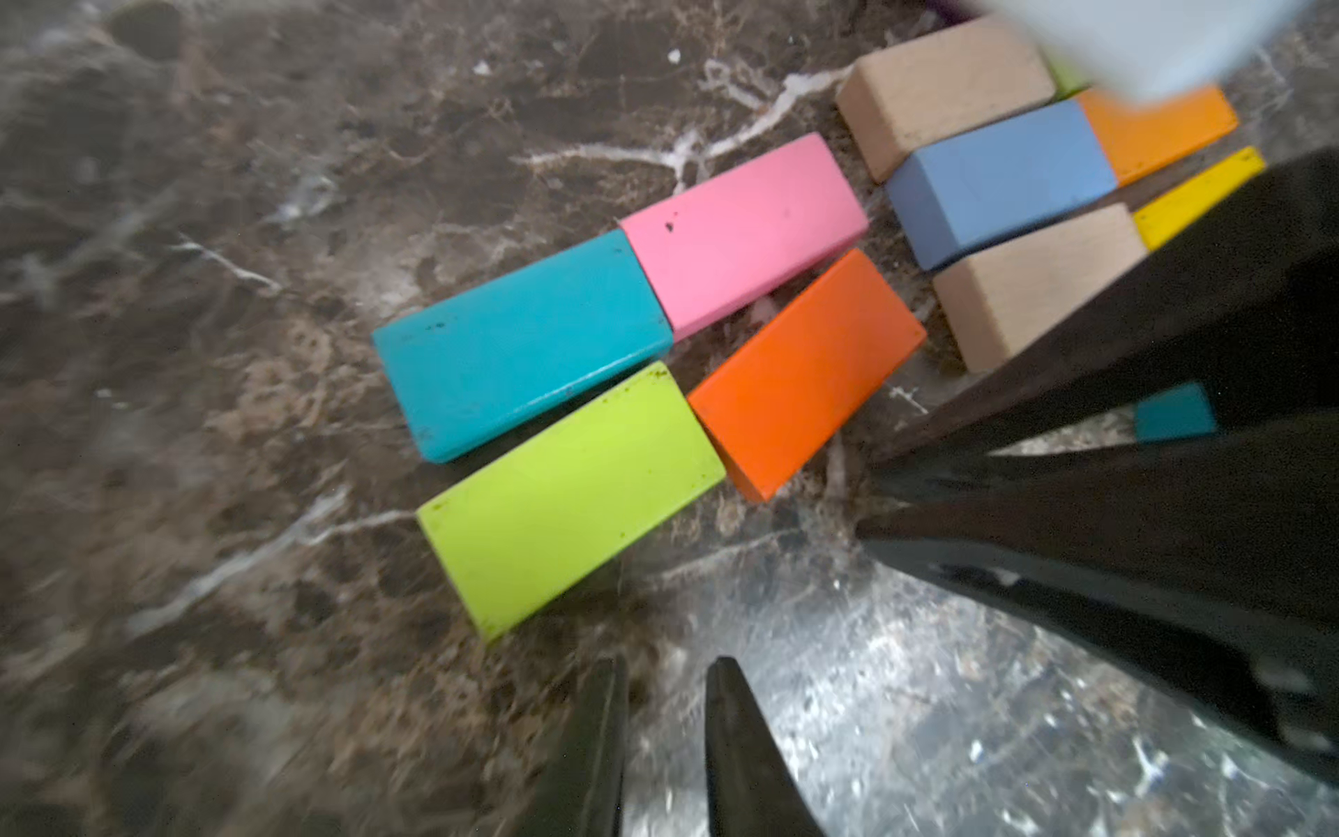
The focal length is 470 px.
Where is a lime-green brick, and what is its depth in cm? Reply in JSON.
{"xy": [541, 515], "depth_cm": 10.0}
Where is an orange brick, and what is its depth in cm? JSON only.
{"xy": [802, 376], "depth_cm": 11.5}
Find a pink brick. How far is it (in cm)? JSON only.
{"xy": [755, 224], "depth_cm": 11.9}
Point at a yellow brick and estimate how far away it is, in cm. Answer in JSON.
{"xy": [1211, 187], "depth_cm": 14.5}
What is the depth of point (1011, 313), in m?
0.13
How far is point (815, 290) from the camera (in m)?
0.12
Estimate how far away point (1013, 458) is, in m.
0.10
